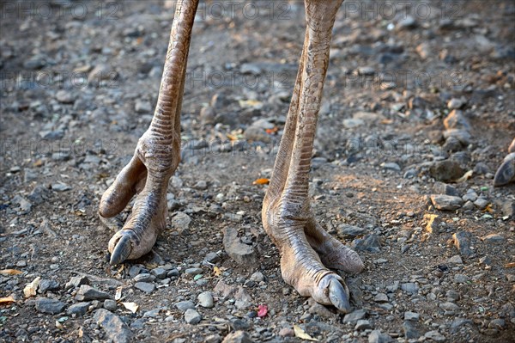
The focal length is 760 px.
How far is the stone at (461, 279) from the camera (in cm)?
435.2
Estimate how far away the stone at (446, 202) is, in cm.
518.8
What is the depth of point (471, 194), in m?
5.359
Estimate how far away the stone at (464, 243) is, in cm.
468.0
